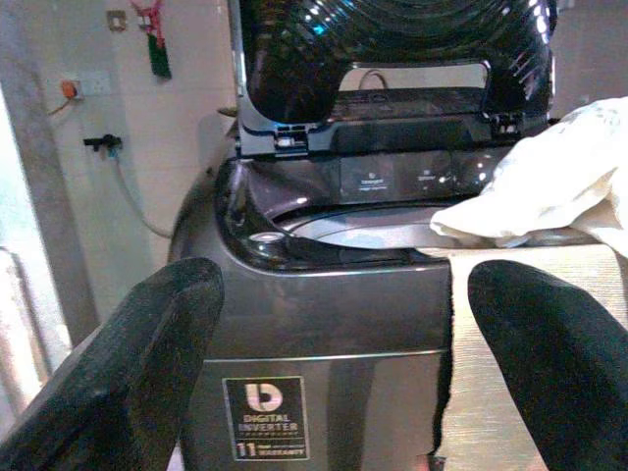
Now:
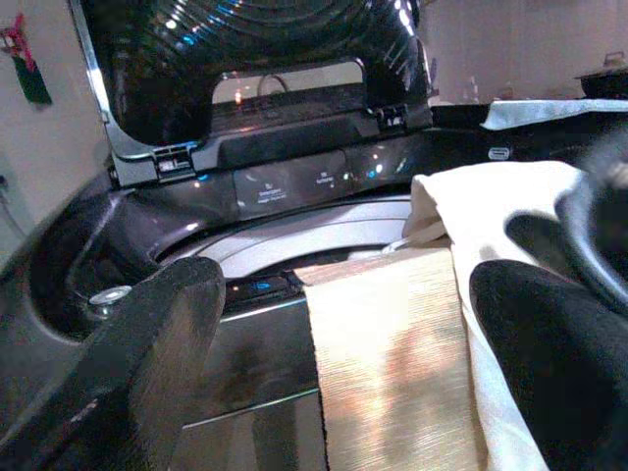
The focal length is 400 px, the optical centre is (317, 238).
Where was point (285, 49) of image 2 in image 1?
[415, 45]
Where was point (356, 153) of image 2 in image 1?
[463, 156]
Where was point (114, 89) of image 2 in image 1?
[252, 67]
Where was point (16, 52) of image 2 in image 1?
[150, 30]
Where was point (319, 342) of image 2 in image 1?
[460, 308]
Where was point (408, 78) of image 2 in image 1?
[531, 88]
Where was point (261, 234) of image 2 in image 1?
[354, 221]
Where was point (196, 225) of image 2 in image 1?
[305, 200]
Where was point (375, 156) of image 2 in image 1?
[480, 163]
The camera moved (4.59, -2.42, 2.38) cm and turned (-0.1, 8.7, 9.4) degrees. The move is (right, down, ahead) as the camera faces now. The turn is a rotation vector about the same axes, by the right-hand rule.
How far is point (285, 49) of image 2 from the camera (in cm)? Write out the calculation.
Same point in image 1: (415, 45)
Lens distortion: small
Corrected for the turn = (415, 45) rotated by (0.1, -8.7, -9.4) degrees = (321, 40)
Parallax in x = 321 - 285 = 36 px
Pixels from centre = 321 - 317 = 4 px
Depth = (focal length × move right - pixels from centre × move ahead) / parallax = (400 × 4.59 - 4 × 2.38) / 36 = (1836 - 9.52) / 36 = 1826.48 / 36 = 50.7 cm
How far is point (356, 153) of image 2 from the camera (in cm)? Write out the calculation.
Same point in image 1: (463, 156)
Lens distortion: small
Corrected for the turn = (463, 156) rotated by (0.1, -8.7, -9.4) degrees = (383, 142)
Parallax in x = 383 - 356 = 27 px
Pixels from centre = 383 - 317 = 66 px
Depth = (focal length × move right - pixels from centre × move ahead) / parallax = (400 × 4.59 - 66 × 2.38) / 27 = (1836 - 157.08) / 27 = 1678.92 / 27 = 62.2 cm
